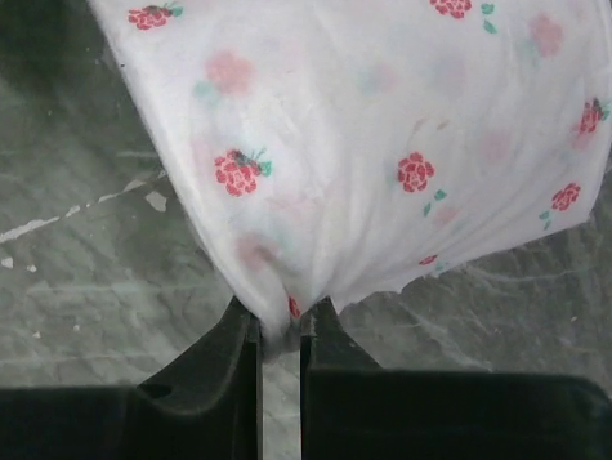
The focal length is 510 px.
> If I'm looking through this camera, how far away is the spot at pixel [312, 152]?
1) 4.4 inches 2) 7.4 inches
1)
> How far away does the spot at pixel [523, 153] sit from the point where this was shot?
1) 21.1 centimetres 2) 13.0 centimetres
2)
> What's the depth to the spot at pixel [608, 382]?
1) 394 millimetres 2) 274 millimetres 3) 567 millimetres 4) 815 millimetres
2)
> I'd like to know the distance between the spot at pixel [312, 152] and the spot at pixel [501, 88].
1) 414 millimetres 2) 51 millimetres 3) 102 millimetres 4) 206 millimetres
2)
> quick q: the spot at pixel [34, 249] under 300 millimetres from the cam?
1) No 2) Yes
2)
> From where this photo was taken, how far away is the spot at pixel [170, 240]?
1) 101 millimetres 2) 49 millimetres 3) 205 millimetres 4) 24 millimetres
3)
